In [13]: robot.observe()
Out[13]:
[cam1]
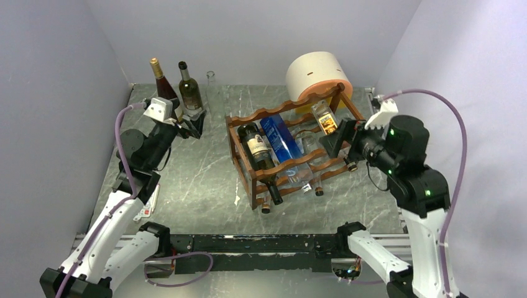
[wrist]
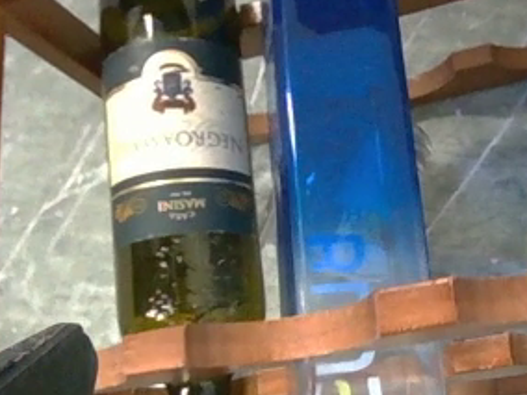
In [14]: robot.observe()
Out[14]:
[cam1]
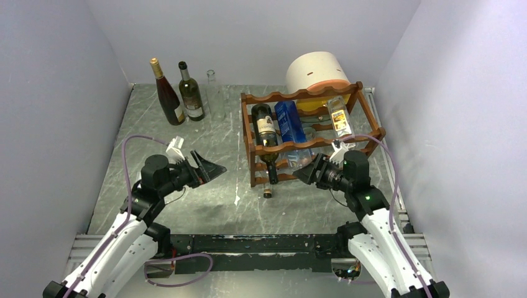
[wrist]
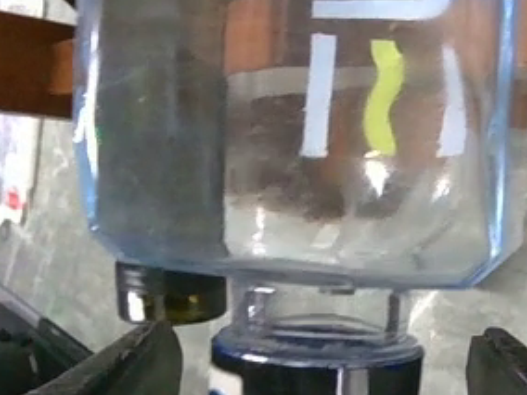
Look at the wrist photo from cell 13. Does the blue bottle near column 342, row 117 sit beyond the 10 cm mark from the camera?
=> Yes.
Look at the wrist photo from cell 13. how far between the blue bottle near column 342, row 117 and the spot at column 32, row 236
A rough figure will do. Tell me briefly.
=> They're about 40 cm apart.
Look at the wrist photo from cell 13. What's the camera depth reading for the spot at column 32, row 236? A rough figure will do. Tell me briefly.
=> It's 68 cm away.
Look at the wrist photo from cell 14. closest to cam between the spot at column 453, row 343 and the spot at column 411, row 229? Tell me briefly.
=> Pretty sure it's the spot at column 411, row 229.
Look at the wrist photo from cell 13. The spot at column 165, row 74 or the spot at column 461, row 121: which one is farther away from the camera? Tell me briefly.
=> The spot at column 461, row 121 is further.
